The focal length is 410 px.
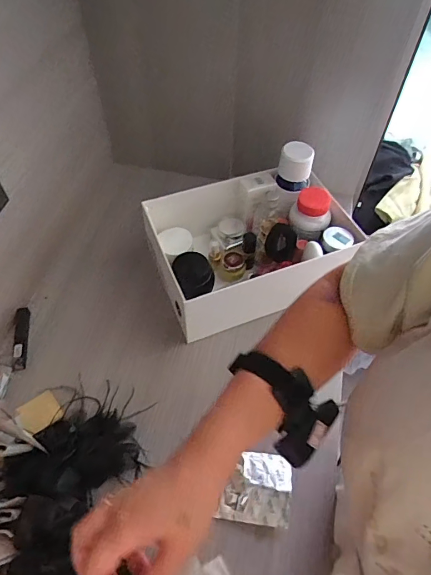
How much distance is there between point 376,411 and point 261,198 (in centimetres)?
43.5

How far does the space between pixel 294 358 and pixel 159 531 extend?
18.0 centimetres

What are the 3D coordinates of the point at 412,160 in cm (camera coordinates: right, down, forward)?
(55.7, -35.9, 113.4)

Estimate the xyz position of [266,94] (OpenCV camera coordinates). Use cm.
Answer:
(8.9, -33.0, 69.3)

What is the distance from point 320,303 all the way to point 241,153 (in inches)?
21.12

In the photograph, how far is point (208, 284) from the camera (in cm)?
63.3

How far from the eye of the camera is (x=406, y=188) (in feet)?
3.38

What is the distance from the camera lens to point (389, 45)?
623mm

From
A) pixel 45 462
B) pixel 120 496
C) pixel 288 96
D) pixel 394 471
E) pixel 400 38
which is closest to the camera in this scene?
pixel 394 471

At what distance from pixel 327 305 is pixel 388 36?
0.47 m

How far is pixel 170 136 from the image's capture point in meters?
0.82

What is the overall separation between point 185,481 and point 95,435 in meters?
0.21

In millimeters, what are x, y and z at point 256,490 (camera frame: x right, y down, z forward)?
(50, 244, 499)

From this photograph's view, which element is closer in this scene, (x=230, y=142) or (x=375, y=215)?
(x=230, y=142)

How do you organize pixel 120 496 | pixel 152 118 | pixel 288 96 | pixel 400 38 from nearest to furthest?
pixel 120 496 → pixel 400 38 → pixel 288 96 → pixel 152 118

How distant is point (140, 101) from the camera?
2.490ft

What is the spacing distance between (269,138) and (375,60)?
0.763ft

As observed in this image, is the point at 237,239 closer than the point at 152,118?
Yes

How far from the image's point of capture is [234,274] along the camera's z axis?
682 mm

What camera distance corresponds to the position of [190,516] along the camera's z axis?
0.33 metres

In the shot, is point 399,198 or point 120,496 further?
point 399,198

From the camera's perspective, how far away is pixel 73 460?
490 mm

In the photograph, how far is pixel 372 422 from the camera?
312mm
